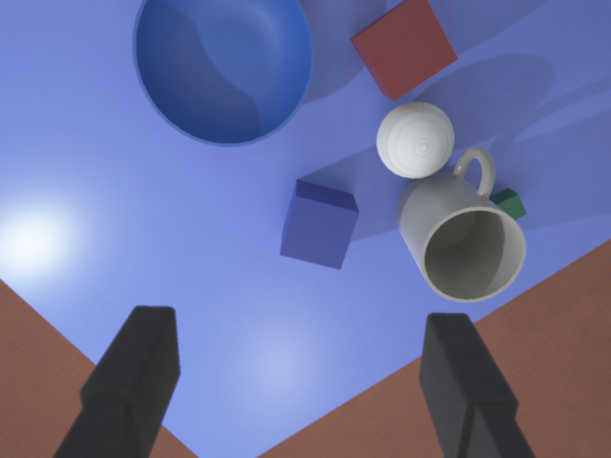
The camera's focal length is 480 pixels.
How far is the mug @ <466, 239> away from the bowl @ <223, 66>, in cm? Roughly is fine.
29 cm
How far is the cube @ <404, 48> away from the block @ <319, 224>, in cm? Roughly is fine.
16 cm
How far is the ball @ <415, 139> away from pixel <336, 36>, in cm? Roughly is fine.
12 cm
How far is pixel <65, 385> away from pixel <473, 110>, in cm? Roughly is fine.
148 cm
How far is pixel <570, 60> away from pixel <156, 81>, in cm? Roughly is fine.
37 cm
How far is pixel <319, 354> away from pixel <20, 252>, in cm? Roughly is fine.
33 cm
